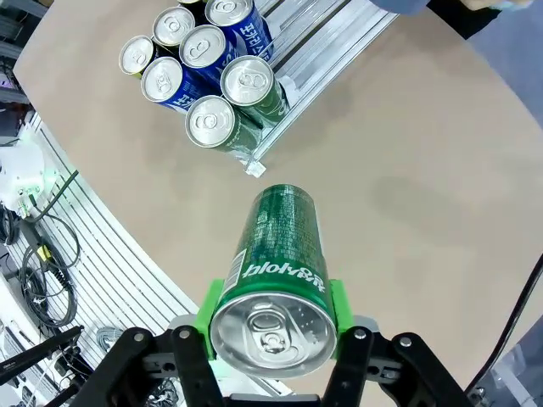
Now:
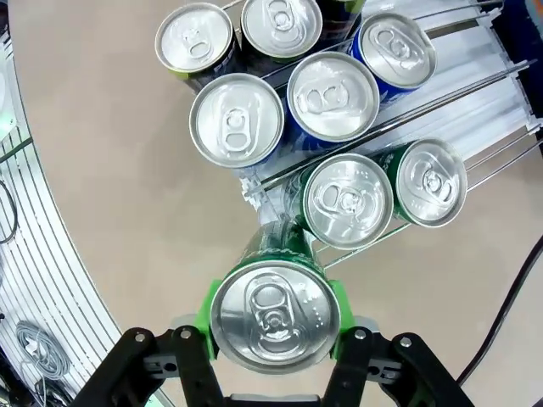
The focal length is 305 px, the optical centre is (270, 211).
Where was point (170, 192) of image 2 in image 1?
[169, 156]
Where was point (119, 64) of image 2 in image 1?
[114, 95]
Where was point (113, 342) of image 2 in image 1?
[174, 312]
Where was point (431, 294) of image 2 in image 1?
[383, 160]
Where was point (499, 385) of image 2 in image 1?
[517, 240]
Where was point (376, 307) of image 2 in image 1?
[338, 184]
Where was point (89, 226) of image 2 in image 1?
[125, 203]
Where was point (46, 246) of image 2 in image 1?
[105, 253]
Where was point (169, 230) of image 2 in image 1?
[175, 182]
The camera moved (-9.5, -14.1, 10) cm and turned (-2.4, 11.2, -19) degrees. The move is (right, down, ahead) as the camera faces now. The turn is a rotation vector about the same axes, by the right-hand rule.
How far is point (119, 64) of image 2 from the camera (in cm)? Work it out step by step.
In image 1: (114, 95)
Lens distortion: too large to triangulate
Depth ~ 29.2 cm
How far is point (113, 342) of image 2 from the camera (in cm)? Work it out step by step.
In image 1: (174, 312)
Lens distortion: too large to triangulate
Depth ~ 47.2 cm
